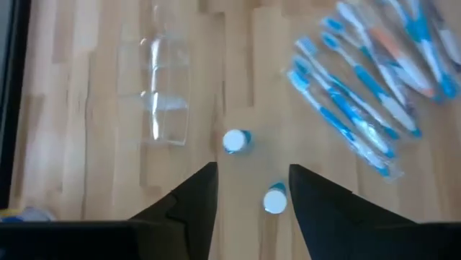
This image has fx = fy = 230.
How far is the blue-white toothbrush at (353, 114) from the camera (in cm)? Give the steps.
Real size ≈ 18.5 cm
Edge pixels: (294, 55), (394, 155)
Size in pixels = √((394 − 294)² + (155 − 55)²) = 141 px
Distance from the camera = focal length × real size / size in pixels = 230 × 18.5 / 141 = 30.2 cm
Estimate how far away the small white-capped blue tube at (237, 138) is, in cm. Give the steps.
Real size ≈ 2.4 cm
Edge pixels: (237, 129), (237, 152)
Size in pixels = 152 − 129 = 23 px
Distance from the camera = focal length × real size / size in pixels = 230 × 2.4 / 23 = 24.0 cm
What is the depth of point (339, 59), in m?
0.32
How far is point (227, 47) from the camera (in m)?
0.35
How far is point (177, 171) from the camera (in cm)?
34.1
